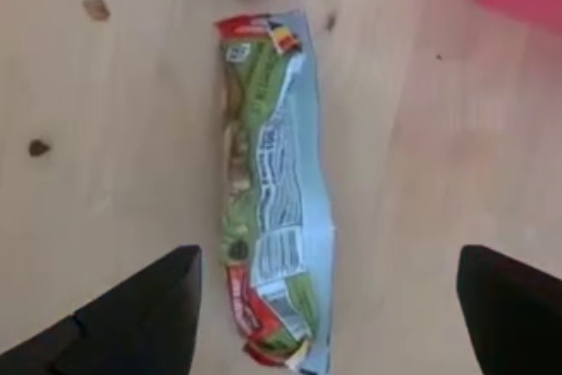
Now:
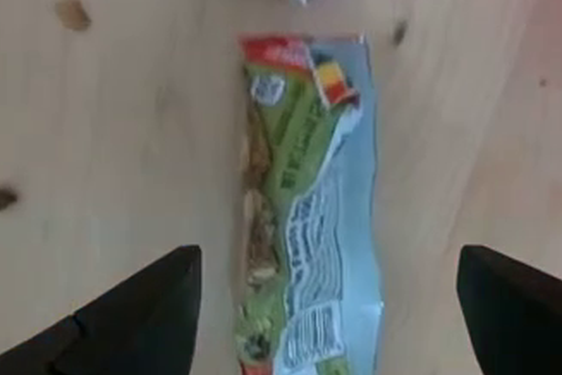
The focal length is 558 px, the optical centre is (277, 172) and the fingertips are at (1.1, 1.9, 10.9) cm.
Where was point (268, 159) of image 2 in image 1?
[241, 97]
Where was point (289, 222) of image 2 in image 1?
[258, 149]
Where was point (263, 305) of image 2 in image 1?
[241, 213]
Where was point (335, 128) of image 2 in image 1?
[287, 67]
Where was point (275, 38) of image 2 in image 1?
[242, 18]
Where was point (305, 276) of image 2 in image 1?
[272, 195]
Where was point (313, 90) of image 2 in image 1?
[271, 45]
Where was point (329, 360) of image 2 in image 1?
[294, 275]
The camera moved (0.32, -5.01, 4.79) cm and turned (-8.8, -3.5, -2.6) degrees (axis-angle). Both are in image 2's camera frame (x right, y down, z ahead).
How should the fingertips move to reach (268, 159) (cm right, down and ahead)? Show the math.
Match in image 1: (241, 97)
Lens distortion: small
Corrected for the turn = (241, 97) rotated by (8.8, 3.5, 2.6) degrees = (280, 7)
Parallax in y = 7 - 159 = -152 px
Pixels from centre = 7 - 172 = -165 px
Depth = (focal length × move down - pixels from centre × move ahead) / parallax = (558 × (-5.01) - (-165) × 4.79) / (-152) = (-2795.58 - (-790.35)) / (-152) = -2005.23 / (-152) = 13.2 cm
Right of the camera = (x - centre x) × depth / focal length = (268 - 277) × 13.2 / 558 = -0.2 cm
Down from the camera = (y - centre y) × depth / focal length = (159 - 172) × 13.2 / 558 = -0.3 cm
From the fingertips = (right, down, depth) - fingertips = (-0.2, -0.3, 13.2) - (1.1, 1.9, 10.9) = (-1.3, -2.2, 2.3) cm
Is that point where the fingertips would close? no
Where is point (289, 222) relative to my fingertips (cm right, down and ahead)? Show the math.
Match in image 1: (258, 149)
Lens distortion: small
Corrected for the turn = (258, 149) rotated by (8.8, 3.5, 2.6) degrees = (295, 62)
Parallax in y = 62 - 222 = -160 px
Pixels from centre = 62 - 172 = -110 px
Depth = (focal length × move down - pixels from centre × move ahead) / parallax = (558 × (-5.01) - (-110) × 4.79) / (-160) = (-2795.58 - (-526.9)) / (-160) = -2268.68 / (-160) = 14.2 cm
Right of the camera = (x - centre x) × depth / focal length = (289 - 277) × 14.2 / 558 = 0.3 cm
Down from the camera = (y - centre y) × depth / focal length = (222 - 172) × 14.2 / 558 = 1.3 cm
From the fingertips = (right, down, depth) - fingertips = (0.3, 1.3, 14.2) - (1.1, 1.9, 10.9) = (-0.8, -0.6, 3.3) cm
Is that point where the fingertips would close? no
